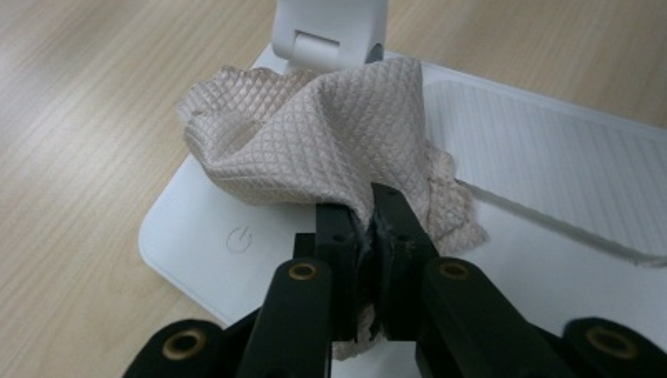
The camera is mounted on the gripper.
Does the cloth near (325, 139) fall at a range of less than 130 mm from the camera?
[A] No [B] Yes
B
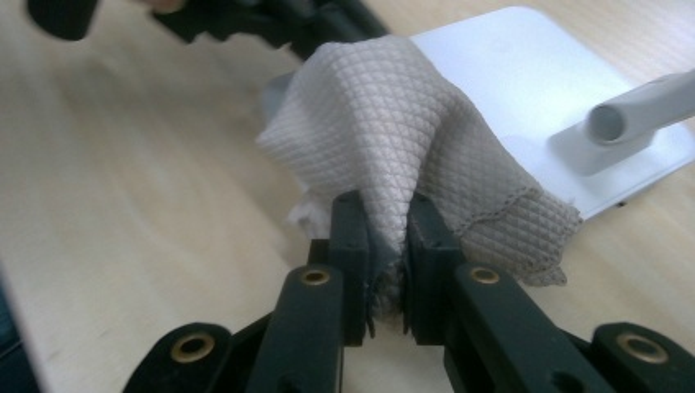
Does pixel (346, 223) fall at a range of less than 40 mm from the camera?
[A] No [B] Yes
A
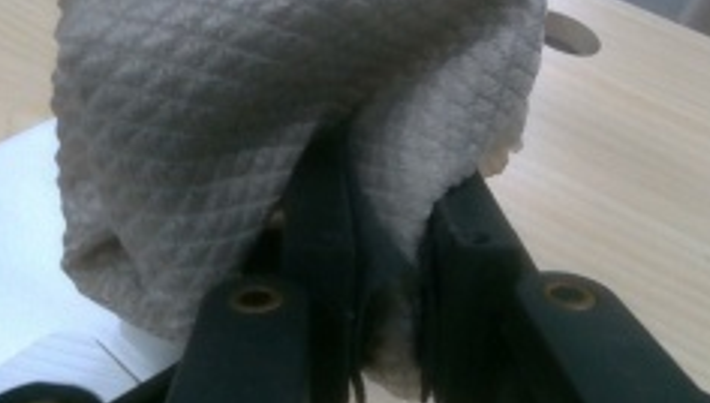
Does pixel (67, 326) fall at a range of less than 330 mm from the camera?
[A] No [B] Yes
B
